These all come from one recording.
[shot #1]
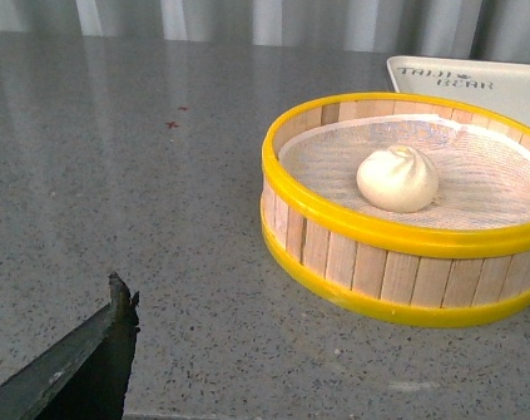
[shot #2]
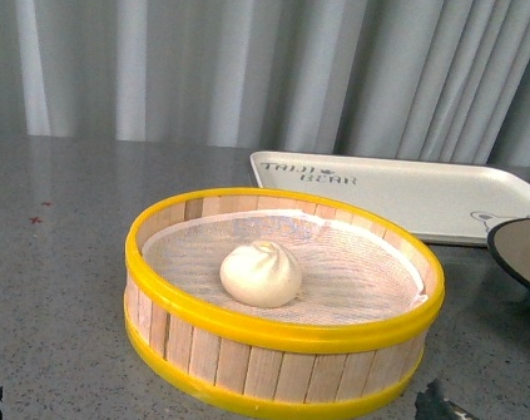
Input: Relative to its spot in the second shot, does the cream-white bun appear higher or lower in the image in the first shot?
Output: higher
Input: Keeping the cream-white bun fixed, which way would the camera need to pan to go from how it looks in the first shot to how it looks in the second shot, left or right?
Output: right
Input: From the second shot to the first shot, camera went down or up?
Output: down
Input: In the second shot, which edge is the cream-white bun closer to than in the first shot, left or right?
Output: left
